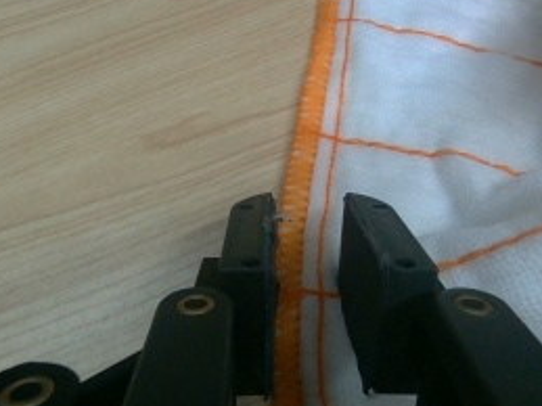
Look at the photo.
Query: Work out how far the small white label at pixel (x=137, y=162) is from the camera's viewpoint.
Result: I can't see the small white label here.
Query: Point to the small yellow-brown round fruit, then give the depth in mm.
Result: I can't see the small yellow-brown round fruit here.
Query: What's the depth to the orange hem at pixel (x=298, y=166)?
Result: I'd estimate 123mm.
